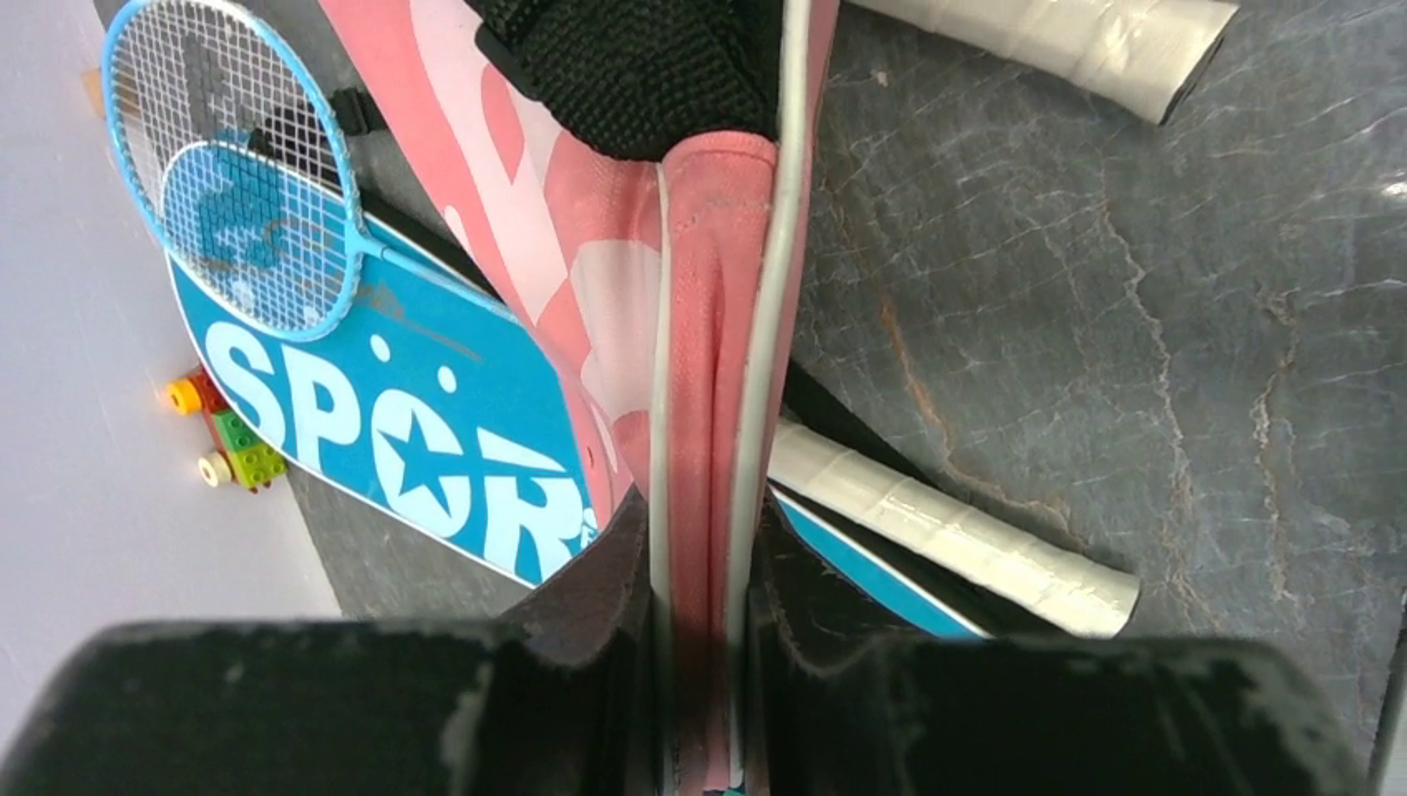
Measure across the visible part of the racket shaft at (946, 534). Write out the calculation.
True size ≈ 2.5 cm
Edge pixels: (935, 561), (961, 503)
Size in pixels = sqrt((961 - 935)^2 + (561 - 503)^2) = 64 px
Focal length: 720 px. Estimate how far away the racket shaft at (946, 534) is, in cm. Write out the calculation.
Depth = focal length * true size / size in pixels = 720 * 2.5 / 64 = 28.1 cm
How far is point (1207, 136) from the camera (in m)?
0.208
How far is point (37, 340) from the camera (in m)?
0.496
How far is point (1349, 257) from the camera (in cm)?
20.2
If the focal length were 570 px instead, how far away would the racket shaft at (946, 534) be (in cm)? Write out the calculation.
Depth = focal length * true size / size in pixels = 570 * 2.5 / 64 = 22.3 cm
